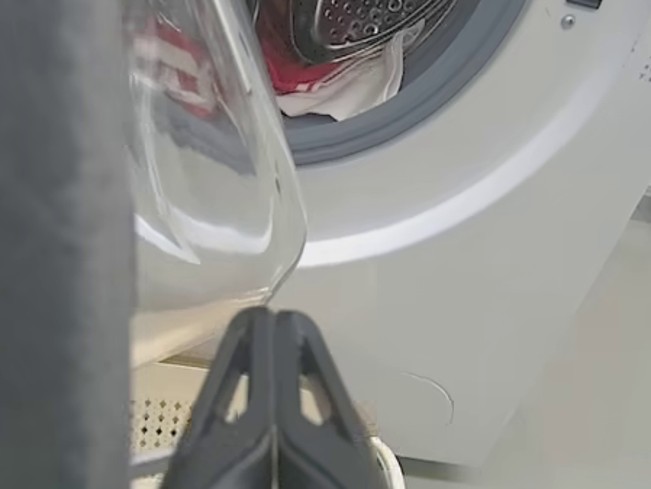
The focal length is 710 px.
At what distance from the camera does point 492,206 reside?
52.1cm

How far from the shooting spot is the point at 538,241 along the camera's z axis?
0.541 metres

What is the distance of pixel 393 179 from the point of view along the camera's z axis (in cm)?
52.8

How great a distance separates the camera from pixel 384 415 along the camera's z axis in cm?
65.4

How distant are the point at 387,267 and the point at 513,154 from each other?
0.409ft

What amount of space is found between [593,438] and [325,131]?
53.6 centimetres

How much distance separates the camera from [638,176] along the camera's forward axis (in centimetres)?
50.9

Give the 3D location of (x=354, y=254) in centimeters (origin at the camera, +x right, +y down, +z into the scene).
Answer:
(2.2, 0.9, 54.7)

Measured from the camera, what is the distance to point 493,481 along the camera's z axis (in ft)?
2.409

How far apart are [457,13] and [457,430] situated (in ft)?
1.249

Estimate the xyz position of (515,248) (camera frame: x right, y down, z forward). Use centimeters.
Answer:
(14.3, 0.4, 54.4)

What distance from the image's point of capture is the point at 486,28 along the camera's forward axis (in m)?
0.467

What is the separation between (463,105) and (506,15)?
6.6 centimetres

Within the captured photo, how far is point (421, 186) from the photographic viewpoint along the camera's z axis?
0.531m

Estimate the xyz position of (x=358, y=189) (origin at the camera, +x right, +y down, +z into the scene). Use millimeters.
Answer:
(25, -40, 533)

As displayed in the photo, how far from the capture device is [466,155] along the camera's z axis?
518mm
